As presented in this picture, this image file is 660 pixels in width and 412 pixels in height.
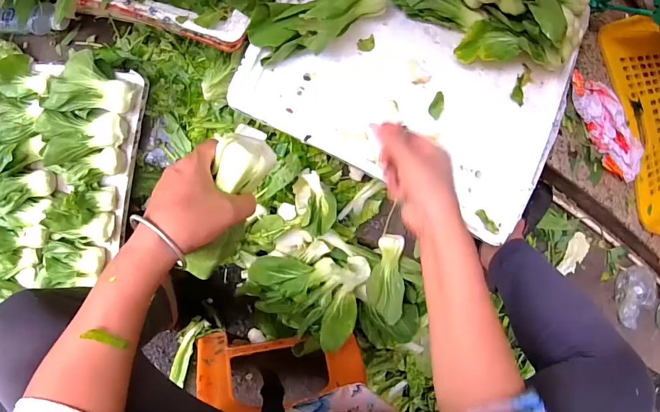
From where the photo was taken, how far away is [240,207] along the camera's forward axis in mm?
329

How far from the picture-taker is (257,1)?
43.6 centimetres

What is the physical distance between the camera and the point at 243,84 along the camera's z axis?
47.1 cm

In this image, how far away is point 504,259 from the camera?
24.14 inches

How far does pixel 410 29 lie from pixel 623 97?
1.556 ft

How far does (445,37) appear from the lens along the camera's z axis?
1.748 ft

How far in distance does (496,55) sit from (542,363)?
1.332 ft

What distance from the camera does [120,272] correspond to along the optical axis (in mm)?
266

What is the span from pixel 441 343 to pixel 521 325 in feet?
0.78

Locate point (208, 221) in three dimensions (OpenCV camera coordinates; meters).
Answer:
(-0.093, 0.010, 0.305)

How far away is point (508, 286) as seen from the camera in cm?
57.3

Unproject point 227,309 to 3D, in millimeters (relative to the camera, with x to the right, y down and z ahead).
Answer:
(-194, 195, 736)

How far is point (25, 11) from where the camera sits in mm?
485

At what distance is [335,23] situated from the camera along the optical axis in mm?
437

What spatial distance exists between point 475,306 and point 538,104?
0.39 metres

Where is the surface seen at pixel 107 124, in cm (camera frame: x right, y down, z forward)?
(-31.4, -13.2, 52.2)

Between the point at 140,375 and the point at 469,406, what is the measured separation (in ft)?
1.16

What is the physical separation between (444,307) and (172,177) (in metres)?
0.26
